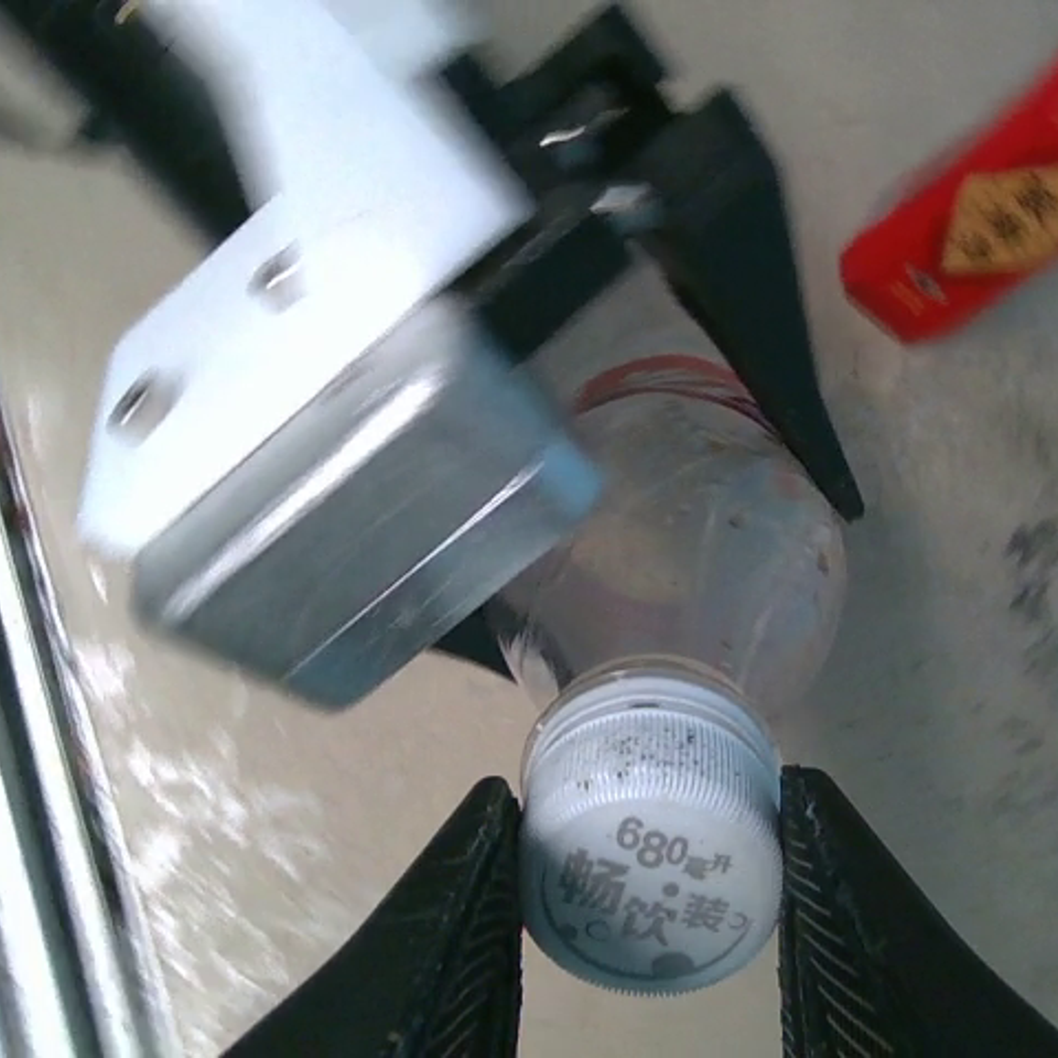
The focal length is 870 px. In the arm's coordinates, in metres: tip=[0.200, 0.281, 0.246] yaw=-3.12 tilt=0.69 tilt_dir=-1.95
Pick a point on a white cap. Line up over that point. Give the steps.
White cap: pixel (653, 860)
Going straight down, the gripper lands at: (655, 818)
Error right in the picture ≈ -0.004 m
Error up in the picture ≈ -0.002 m
Picture right, in the arm's axes = (cos(yaw), sin(yaw)) = (cos(-3.12), sin(-3.12)) = (-1.000, -0.022)
Picture up, in the arm's axes = (-sin(yaw), cos(yaw)) = (0.022, -1.000)
Move = error right * picture right + error up * picture up = -0.004 * (-1.000, -0.022) + (-0.002) * (0.022, -1.000) = (0.004, 0.002) m
Target = tip + move = (0.200, 0.281) + (0.004, 0.002) = (0.204, 0.283) m
Distance to move = sqrt(0.004^2 + 0.002^2) = 0.004 m
Lined up to begin with (within 0.02 m)? 0.004 < 0.02, so yes
